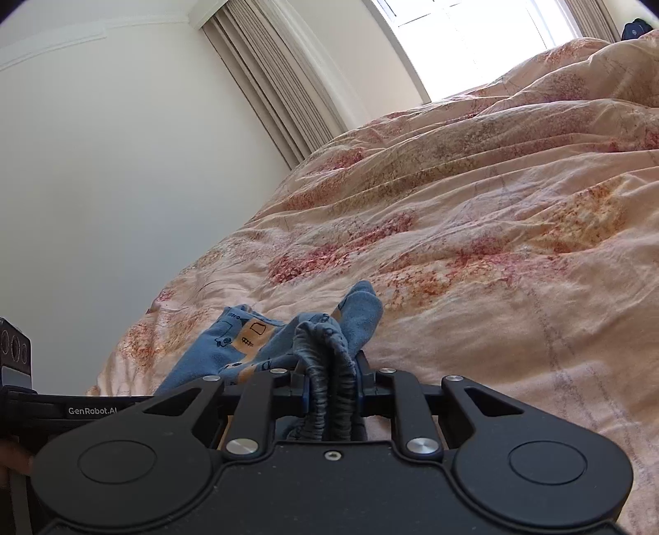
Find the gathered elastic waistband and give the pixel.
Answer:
(330, 350)

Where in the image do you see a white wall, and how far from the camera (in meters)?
[103, 165], 1.237 meters

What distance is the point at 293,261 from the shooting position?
468 mm

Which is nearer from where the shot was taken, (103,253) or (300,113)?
(103,253)

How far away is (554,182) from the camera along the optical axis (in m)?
0.25

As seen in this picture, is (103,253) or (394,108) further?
(394,108)

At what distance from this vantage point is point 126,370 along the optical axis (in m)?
0.43

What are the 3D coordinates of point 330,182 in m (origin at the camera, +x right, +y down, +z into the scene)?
(-0.006, -0.224, 0.662)

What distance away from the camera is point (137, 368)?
0.43 metres

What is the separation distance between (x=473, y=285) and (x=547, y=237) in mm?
80

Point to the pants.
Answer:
[247, 342]

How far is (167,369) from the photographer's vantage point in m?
0.35

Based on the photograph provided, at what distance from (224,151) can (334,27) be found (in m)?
1.35

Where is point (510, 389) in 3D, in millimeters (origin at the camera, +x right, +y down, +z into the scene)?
(92, 56, 134)

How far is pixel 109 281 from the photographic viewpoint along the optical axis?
4.061 ft

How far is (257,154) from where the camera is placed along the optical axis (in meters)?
2.30

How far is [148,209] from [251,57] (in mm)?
1657

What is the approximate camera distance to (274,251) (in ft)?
1.87

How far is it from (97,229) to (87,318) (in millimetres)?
452

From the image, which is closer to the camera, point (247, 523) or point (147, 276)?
point (247, 523)
